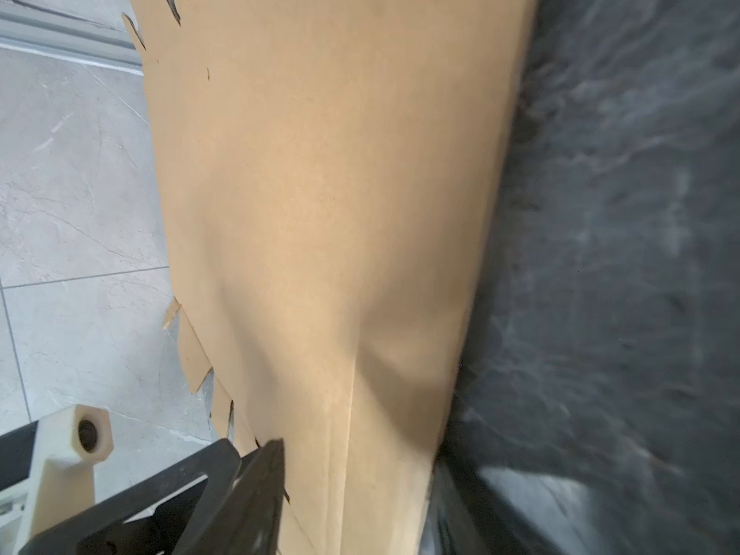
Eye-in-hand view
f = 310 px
is point (x=91, y=231) closer than 300 mm to the camera
Answer:
no
Given point (x=345, y=471) and point (x=101, y=313), return the one farther from the camera.
Answer:
Point (x=101, y=313), it's more distant.
Checking: how far is point (x=214, y=148) from my camera right now?
Answer:
It's 192 mm away.
the depth at point (x=519, y=193)?
Answer:
About 69 mm.
Distance of point (x=93, y=326) from camera < 590 mm?
Answer:
yes
Work out how far point (x=345, y=471) is from point (x=519, y=193).
Answer:
Roughly 127 mm.
Depth of point (x=308, y=477) from the viewer?
Answer:
Roughly 171 mm from the viewpoint.
In the actual world, point (x=214, y=148) is how far from point (x=308, y=477)?
Answer:
About 192 mm apart.
